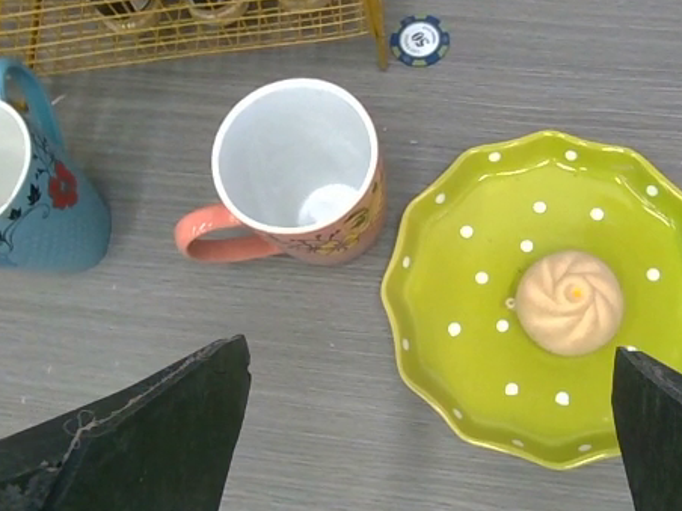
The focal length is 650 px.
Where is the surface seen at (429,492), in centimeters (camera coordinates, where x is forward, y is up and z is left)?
(36.0, -13.4, -5.0)

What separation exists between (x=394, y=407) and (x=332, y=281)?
0.087 meters

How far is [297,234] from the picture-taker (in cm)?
31.0

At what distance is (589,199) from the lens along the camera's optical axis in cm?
38.3

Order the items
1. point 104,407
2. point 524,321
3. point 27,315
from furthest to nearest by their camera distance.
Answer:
point 27,315 > point 524,321 > point 104,407

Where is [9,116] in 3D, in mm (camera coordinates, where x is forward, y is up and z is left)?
(366, 71, 168)

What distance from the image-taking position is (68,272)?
43.1 centimetres

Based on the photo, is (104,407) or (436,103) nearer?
(104,407)

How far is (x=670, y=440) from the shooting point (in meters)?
0.104

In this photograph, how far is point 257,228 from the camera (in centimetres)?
31.3

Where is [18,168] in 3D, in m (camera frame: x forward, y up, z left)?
(0.397, 0.048, 0.178)

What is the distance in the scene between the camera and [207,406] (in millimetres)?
130

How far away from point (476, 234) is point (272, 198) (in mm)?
122

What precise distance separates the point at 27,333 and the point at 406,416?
9.64 inches

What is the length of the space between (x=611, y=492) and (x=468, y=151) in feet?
0.702

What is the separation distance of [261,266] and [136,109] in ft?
0.487

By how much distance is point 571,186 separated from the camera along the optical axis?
1.271 feet

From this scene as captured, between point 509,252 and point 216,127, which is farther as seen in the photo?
point 216,127

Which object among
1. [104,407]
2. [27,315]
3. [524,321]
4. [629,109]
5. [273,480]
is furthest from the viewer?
[27,315]

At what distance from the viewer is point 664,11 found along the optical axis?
0.421 metres

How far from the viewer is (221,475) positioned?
0.453ft

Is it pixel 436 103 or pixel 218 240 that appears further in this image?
pixel 436 103

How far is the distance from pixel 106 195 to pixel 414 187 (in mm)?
204
